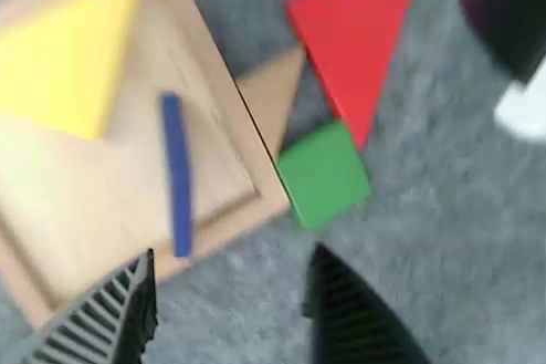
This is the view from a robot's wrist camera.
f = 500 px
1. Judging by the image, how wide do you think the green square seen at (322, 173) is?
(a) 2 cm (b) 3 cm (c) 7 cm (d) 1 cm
(b) 3 cm
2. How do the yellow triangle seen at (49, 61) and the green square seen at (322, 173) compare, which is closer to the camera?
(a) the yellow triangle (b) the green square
(a) the yellow triangle
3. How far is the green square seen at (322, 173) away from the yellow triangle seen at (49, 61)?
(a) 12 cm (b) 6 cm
(a) 12 cm
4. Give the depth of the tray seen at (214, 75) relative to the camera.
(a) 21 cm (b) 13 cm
(a) 21 cm
